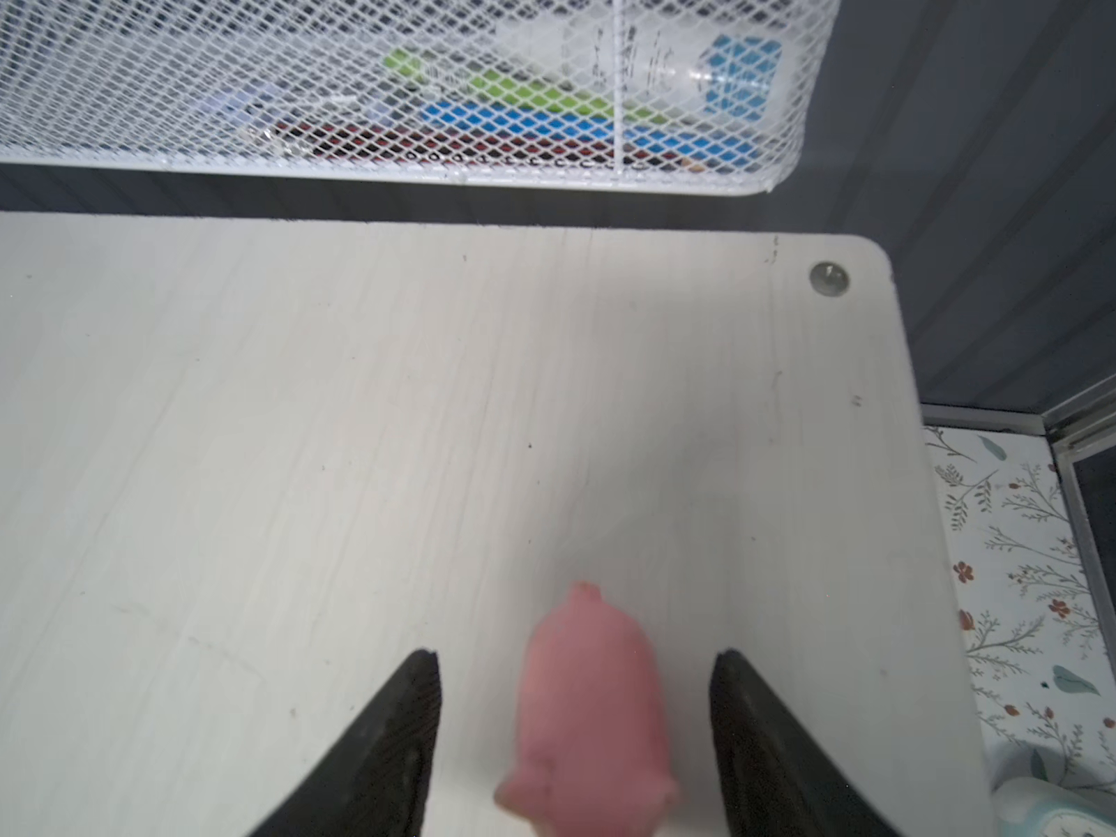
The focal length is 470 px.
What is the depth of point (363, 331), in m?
0.165
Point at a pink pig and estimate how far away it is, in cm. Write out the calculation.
Pixel: (589, 782)
Endpoints: (518, 699), (666, 732)
Apparent span = √((666 - 518)² + (732 - 699)²) = 152 px
Real span ≈ 2.9 cm
Depth = focal length · real span / apparent span = 470 · 2.9 / 152 = 9.0 cm
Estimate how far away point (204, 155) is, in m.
0.203
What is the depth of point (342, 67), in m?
0.219
